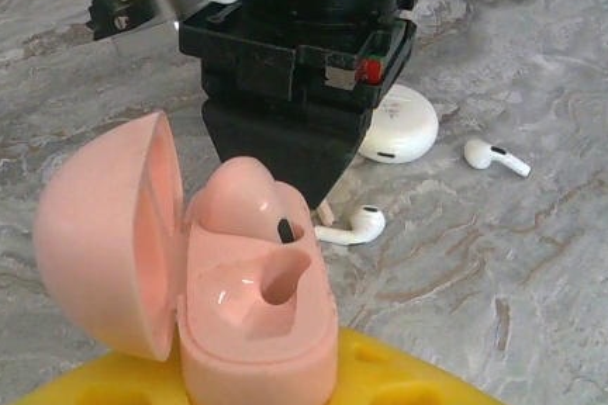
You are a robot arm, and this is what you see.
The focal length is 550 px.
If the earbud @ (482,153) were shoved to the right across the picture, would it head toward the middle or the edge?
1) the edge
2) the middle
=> 1
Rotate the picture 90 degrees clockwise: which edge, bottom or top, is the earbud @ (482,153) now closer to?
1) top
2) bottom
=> 2
